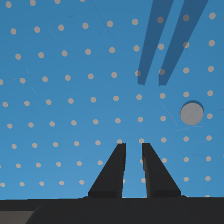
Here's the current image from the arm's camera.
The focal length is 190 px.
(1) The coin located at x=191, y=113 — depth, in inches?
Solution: 7in.
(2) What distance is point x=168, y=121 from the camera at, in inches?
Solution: 7in.
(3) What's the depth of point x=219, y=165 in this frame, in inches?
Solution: 7in.
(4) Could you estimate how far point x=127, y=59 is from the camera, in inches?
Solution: 7in.
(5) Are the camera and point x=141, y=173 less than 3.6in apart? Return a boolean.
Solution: False
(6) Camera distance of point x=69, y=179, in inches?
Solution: 8in.
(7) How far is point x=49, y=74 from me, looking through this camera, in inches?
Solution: 7in.
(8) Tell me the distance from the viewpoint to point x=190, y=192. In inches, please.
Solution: 7in.
